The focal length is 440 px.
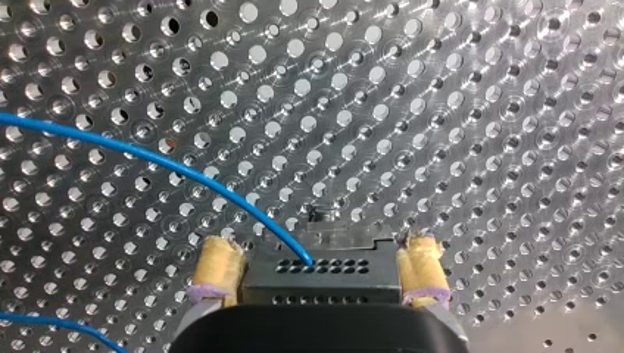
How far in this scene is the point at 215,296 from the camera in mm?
98

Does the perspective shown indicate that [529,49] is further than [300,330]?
Yes

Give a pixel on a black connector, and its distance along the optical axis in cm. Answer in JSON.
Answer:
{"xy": [321, 283], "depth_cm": 9.6}

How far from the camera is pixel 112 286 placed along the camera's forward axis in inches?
10.89

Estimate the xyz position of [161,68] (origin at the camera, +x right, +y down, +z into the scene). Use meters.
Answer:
(-0.078, -0.061, 0.226)

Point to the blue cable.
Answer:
[183, 172]

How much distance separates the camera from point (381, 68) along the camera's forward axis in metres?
0.226

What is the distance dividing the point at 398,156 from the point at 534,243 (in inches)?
4.12

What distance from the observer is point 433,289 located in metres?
0.099

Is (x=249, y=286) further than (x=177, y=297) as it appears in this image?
No

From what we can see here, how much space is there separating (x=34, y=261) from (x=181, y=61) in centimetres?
15.8

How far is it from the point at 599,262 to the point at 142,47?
293 mm

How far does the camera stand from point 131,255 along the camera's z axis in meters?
0.268

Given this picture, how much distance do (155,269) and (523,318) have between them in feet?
0.781

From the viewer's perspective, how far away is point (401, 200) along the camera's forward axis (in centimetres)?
25.5

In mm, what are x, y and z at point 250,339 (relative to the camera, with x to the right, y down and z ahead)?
(-11, 27, 79)

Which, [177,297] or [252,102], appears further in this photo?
[177,297]

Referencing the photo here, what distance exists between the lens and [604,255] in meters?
0.275

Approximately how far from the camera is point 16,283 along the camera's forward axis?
27.8cm
